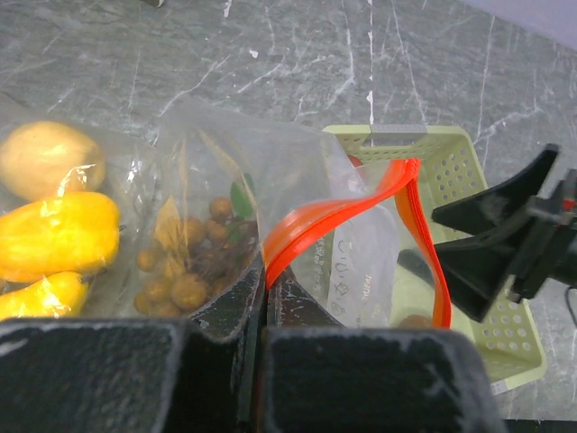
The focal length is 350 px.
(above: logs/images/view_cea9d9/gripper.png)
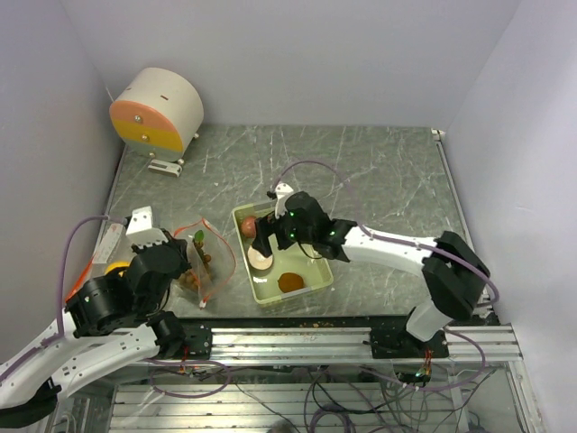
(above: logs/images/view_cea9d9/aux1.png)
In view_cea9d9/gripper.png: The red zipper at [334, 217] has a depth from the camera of thirteen centimetres.
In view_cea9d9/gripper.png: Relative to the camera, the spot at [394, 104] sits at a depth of fifty-three centimetres.
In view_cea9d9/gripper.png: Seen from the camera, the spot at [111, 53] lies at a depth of forty-one centimetres.
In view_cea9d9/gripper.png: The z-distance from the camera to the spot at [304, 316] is eight centimetres.
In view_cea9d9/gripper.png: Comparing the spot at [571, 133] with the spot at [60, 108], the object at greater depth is the spot at [571, 133].
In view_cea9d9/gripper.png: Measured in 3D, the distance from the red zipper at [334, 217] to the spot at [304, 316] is five centimetres.
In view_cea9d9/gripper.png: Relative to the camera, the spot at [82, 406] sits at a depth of three centimetres.
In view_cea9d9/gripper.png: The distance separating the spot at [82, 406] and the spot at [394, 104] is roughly fifty-six centimetres.
